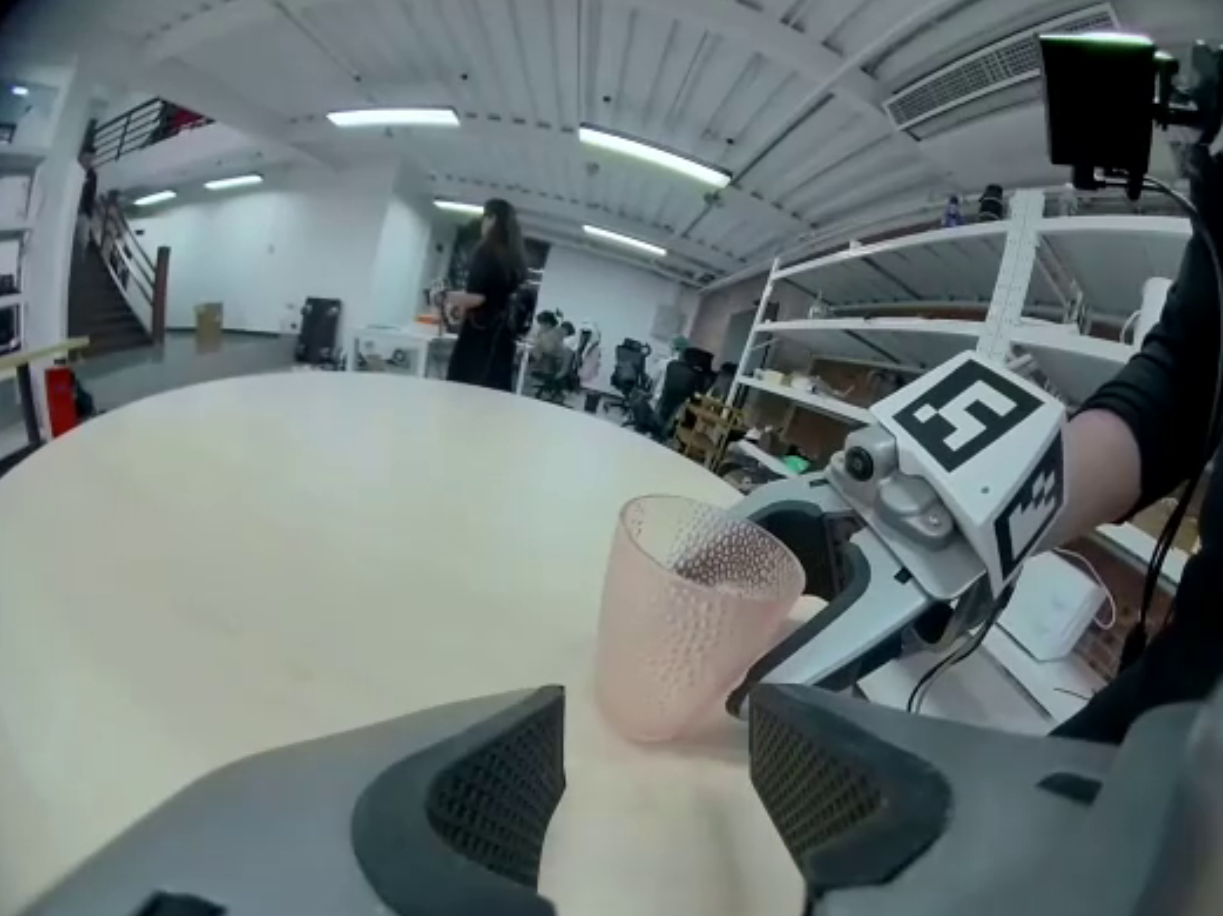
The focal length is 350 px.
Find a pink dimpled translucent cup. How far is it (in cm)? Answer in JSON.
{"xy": [726, 614], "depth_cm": 12.2}
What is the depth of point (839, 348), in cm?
218.0
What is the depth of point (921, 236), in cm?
112.1
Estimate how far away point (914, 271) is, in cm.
144.3
